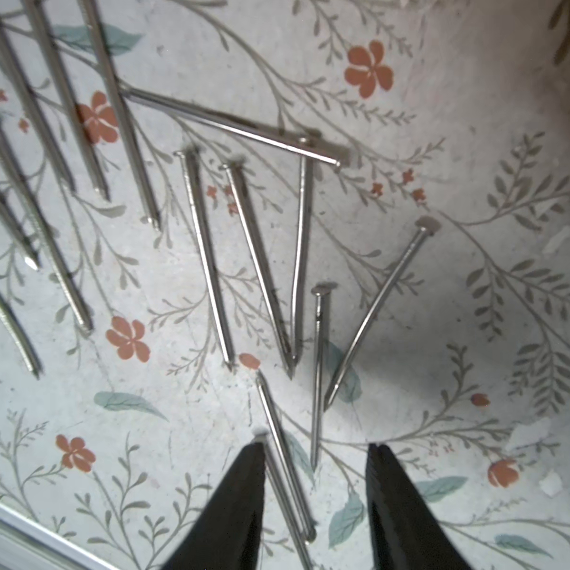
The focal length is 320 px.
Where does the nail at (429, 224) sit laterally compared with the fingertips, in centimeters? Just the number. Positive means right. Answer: +3.5
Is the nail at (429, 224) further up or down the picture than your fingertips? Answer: up
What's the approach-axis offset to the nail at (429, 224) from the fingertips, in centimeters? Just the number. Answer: 3.9
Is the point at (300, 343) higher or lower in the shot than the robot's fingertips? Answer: higher
